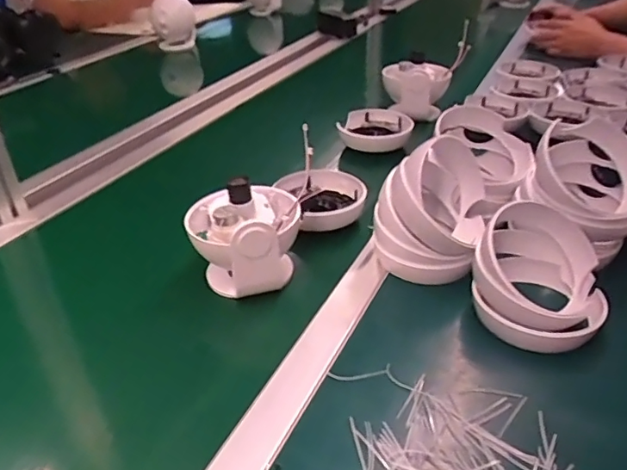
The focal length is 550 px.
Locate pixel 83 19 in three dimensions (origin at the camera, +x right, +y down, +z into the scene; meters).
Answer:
(-0.719, -0.673, 1.714)

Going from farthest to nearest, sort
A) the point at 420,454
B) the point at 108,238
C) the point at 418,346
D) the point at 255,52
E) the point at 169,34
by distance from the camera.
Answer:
1. the point at 255,52
2. the point at 169,34
3. the point at 108,238
4. the point at 418,346
5. the point at 420,454

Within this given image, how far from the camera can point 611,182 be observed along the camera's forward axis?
2.111ft

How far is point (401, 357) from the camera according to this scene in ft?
1.846

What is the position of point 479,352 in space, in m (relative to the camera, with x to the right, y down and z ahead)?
(0.150, 0.107, 0.498)

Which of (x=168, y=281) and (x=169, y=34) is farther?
(x=169, y=34)

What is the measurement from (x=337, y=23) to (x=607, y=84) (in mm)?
762

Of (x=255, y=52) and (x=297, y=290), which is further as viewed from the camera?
(x=255, y=52)

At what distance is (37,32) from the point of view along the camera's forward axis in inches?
53.57

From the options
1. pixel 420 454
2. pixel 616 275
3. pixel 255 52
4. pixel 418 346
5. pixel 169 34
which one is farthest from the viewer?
pixel 255 52

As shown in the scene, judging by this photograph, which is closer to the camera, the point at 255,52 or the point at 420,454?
the point at 420,454

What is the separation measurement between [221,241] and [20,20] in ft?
3.788

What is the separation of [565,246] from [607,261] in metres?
0.066

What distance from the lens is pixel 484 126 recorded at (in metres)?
0.707

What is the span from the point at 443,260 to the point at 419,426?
0.186m

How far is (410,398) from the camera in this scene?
1.462ft

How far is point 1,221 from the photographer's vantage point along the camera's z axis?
717mm

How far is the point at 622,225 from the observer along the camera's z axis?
551mm

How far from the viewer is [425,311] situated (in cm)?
58.0

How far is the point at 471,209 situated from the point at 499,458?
0.305 metres

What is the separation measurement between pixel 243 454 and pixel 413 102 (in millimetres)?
748

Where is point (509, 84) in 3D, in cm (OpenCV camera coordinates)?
(39.0, -29.9, 109.5)

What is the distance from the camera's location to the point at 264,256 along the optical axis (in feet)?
1.754
